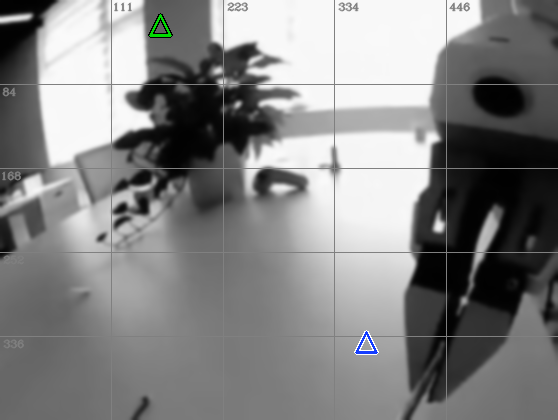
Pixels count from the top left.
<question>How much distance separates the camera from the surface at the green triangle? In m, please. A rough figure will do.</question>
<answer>2.7</answer>
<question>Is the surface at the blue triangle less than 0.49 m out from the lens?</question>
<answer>yes</answer>
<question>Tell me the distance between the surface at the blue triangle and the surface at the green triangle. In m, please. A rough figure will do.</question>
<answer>3.1</answer>
